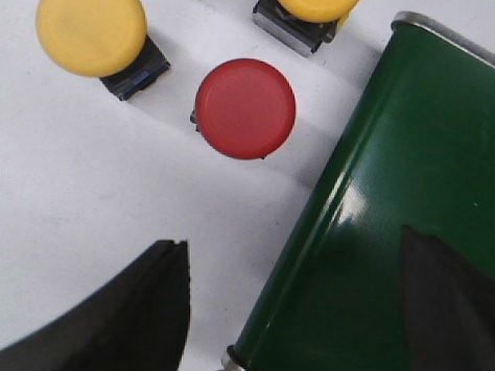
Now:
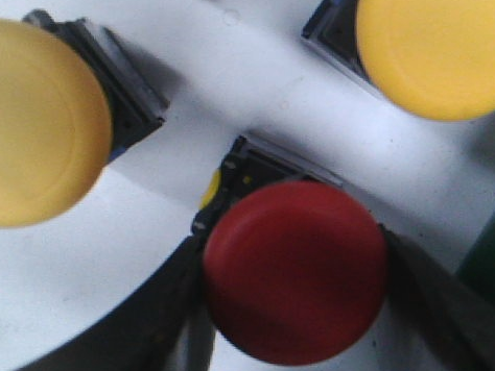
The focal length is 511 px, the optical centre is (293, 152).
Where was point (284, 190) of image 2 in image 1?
[236, 61]
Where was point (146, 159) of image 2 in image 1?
[157, 100]
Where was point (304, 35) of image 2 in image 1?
[254, 12]
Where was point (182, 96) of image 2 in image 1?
[181, 58]
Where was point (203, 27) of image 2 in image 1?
[193, 16]
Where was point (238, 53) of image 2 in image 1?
[216, 32]
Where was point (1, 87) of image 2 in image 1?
out of view
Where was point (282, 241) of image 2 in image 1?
[235, 84]
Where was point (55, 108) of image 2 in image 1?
[120, 9]
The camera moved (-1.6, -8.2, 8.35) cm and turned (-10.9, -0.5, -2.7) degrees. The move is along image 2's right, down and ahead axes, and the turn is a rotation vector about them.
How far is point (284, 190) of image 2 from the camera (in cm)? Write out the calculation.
Match in image 1: (236, 61)
Lens distortion: small
Without the rotation = (236, 61) rotated by (10.9, 0.5, 2.7) degrees = (244, -47)
Parallax in y = -47 - 190 = -237 px
Pixels from centre = -47 - 152 = -199 px
Depth = (focal length * move down - pixels from centre * move ahead) / parallax = (511 * (-8.2) - (-199) * 8.35) / (-237) = (-4190.2 - (-1661.65)) / (-237) = -2528.55 / (-237) = 10.7 cm
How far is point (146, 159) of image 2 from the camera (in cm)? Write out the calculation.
Match in image 1: (157, 100)
Lens distortion: small
Without the rotation = (157, 100) rotated by (10.9, 0.5, 2.7) degrees = (161, -8)
Parallax in y = -8 - 159 = -167 px
Pixels from centre = -8 - 152 = -160 px
Depth = (focal length * move down - pixels from centre * move ahead) / parallax = (511 * (-8.2) - (-160) * 8.35) / (-167) = (-4190.2 - (-1336)) / (-167) = -2854.2 / (-167) = 17.1 cm
